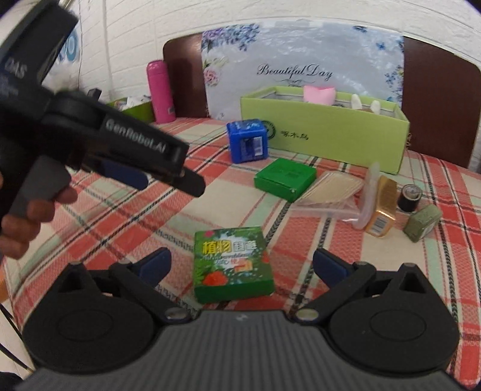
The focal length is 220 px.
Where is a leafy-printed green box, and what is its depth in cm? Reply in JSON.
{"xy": [231, 258], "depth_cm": 17.4}
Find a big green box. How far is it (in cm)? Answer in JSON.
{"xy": [356, 137], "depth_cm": 29.7}
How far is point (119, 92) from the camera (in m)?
0.778
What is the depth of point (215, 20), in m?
0.454
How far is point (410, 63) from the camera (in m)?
0.289
